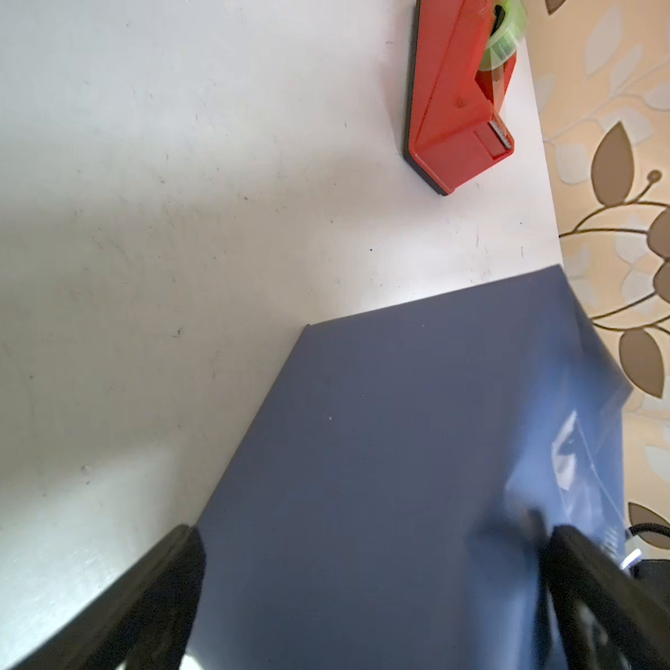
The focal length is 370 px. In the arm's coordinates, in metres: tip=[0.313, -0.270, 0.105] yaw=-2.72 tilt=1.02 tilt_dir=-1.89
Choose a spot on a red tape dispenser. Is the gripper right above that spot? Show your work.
Red tape dispenser: at (468, 33)
Going straight down, the gripper lands at: (372, 551)
Error right in the picture: about 0.134 m
Error up in the picture: about 0.287 m
Picture right, in the arm's axes = (cos(yaw), sin(yaw)) = (cos(-2.72), sin(-2.72)) = (-0.912, -0.409)
Picture up, in the arm's axes = (-sin(yaw), cos(yaw)) = (0.409, -0.912)
Move = error right * picture right + error up * picture up = 0.134 * (-0.912, -0.409) + 0.287 * (0.409, -0.912) = (-0.005, -0.317) m
New position = tip + move = (0.313, -0.270) + (-0.005, -0.317) = (0.308, -0.587) m
Distance to move = sqrt((-0.005)^2 + (-0.317)^2) = 0.317 m
Lined up (within 0.02 m)? 0.317 >= 0.02, so no
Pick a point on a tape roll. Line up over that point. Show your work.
Tape roll: at (508, 33)
Going straight down, the gripper lands at: (372, 551)
Error right in the picture: about 0.154 m
Error up in the picture: about 0.288 m
Picture right, in the arm's axes = (cos(yaw), sin(yaw)) = (cos(-2.72), sin(-2.72)) = (-0.912, -0.409)
Picture up, in the arm's axes = (-sin(yaw), cos(yaw)) = (0.409, -0.912)
Move = error right * picture right + error up * picture up = 0.154 * (-0.912, -0.409) + 0.288 * (0.409, -0.912) = (-0.023, -0.326) m
New position = tip + move = (0.313, -0.270) + (-0.023, -0.326) = (0.290, -0.596) m
Distance to move = sqrt((-0.023)^2 + (-0.326)^2) = 0.327 m
Lined up to begin with (within 0.02 m)? 0.327 >= 0.02, so no
